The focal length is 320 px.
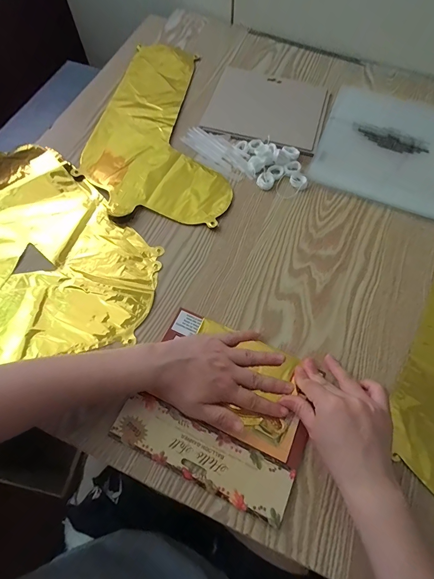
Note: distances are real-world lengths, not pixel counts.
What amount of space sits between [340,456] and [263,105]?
1.917 ft

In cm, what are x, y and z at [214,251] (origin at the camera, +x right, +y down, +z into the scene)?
(-0.3, -5.3, 44.5)

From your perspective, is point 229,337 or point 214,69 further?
point 214,69

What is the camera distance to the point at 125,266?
0.43m

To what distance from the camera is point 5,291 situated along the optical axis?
41.6 cm

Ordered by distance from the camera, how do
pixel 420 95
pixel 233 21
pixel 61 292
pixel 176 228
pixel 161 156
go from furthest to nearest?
pixel 233 21, pixel 420 95, pixel 161 156, pixel 176 228, pixel 61 292

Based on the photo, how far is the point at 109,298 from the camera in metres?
0.41

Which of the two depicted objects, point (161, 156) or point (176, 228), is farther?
point (161, 156)

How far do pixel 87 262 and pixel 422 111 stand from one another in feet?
2.11

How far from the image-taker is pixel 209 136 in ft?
1.75

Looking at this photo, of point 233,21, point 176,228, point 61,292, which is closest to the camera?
point 61,292

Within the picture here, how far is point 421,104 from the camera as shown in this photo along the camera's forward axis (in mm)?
593

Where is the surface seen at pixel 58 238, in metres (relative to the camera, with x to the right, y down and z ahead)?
(-0.230, -0.074, 0.462)

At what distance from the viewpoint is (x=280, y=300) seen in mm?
415

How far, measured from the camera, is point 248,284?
0.42 meters

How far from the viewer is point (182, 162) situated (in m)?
0.51

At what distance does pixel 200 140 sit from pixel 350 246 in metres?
0.30

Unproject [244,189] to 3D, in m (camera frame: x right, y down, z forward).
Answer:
(0.043, -0.154, 0.492)

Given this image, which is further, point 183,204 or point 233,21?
point 233,21

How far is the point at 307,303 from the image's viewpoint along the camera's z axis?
0.41m

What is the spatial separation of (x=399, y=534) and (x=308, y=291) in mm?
255

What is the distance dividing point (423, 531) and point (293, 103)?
666mm

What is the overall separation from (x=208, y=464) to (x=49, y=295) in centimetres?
28.2
